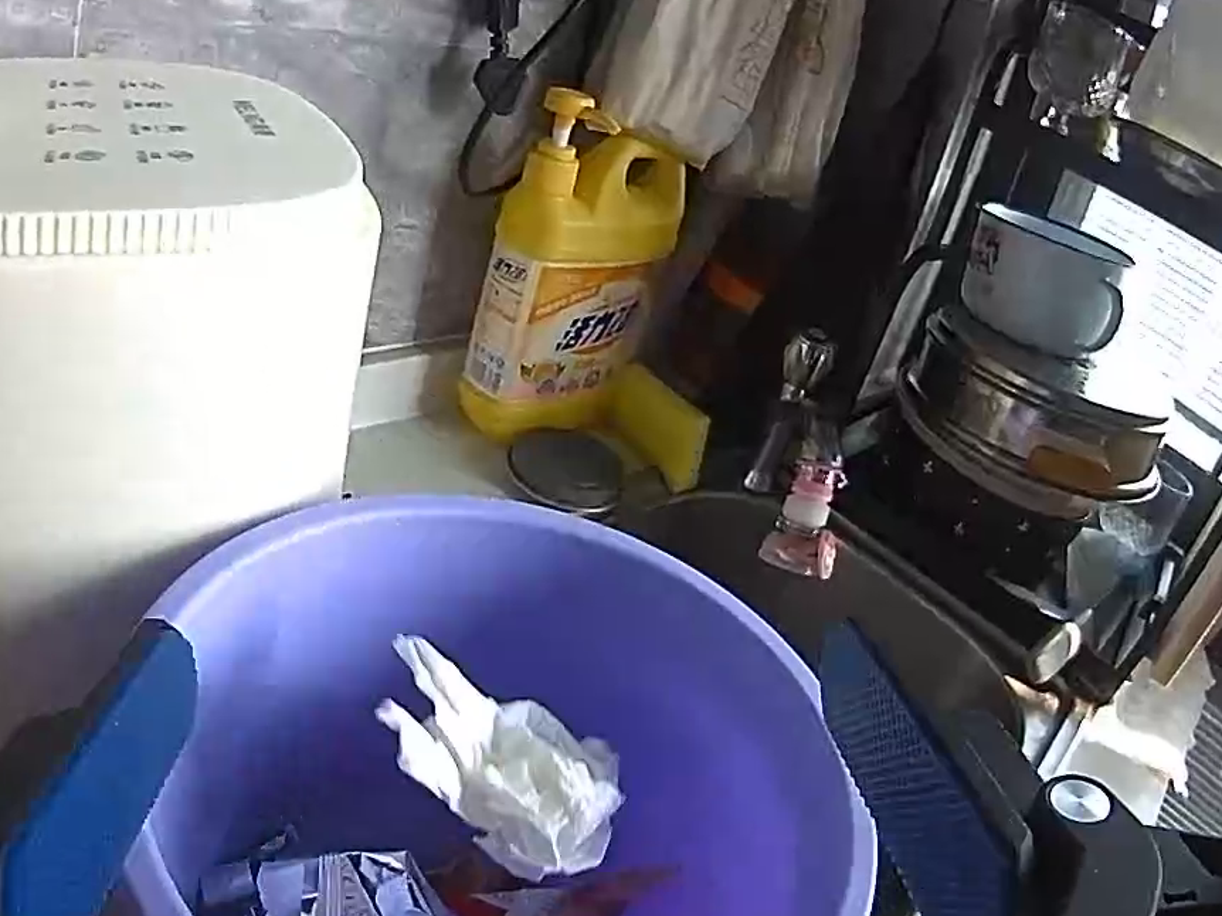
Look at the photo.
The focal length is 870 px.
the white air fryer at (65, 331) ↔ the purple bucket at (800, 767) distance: 23 cm
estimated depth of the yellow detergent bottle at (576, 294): 57 cm
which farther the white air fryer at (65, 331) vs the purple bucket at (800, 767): the purple bucket
